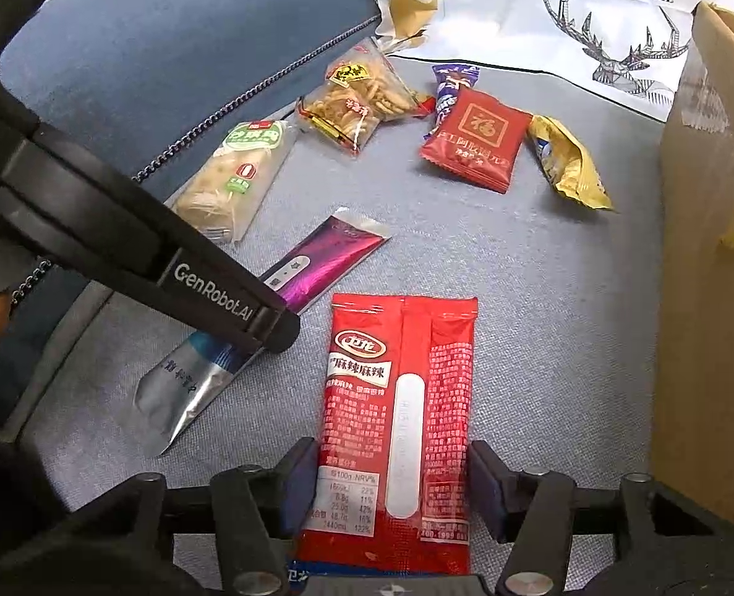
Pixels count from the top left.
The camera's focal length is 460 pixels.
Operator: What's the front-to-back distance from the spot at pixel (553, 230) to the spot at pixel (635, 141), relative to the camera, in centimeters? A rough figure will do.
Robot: approx. 6 cm
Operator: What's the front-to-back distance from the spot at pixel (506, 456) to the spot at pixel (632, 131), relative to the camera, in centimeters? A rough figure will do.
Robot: approx. 15 cm
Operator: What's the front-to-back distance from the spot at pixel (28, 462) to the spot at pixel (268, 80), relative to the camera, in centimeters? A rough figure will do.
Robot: approx. 17 cm
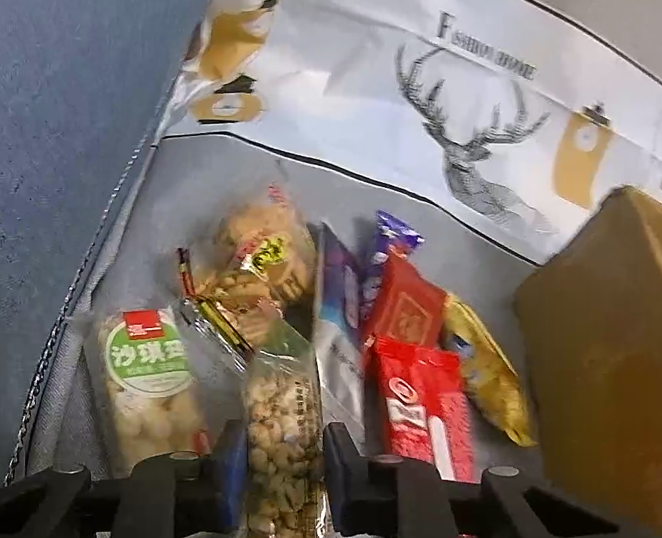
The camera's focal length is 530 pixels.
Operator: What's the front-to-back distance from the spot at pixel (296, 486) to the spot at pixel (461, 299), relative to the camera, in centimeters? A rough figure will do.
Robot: approx. 25 cm
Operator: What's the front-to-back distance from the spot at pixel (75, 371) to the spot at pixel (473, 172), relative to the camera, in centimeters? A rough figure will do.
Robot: approx. 28 cm
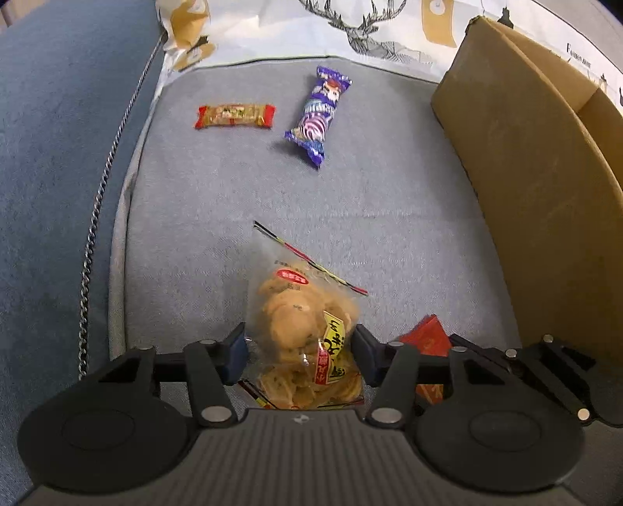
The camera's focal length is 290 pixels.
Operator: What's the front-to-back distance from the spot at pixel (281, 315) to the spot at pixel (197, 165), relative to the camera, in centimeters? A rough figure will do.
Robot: approx. 10 cm
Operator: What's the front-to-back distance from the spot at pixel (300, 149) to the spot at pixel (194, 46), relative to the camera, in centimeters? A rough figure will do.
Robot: approx. 6 cm
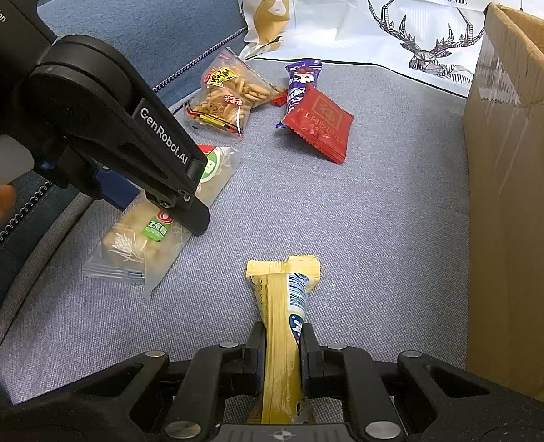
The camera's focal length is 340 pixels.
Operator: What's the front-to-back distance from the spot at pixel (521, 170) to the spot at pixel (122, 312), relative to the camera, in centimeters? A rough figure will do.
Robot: approx. 6 cm
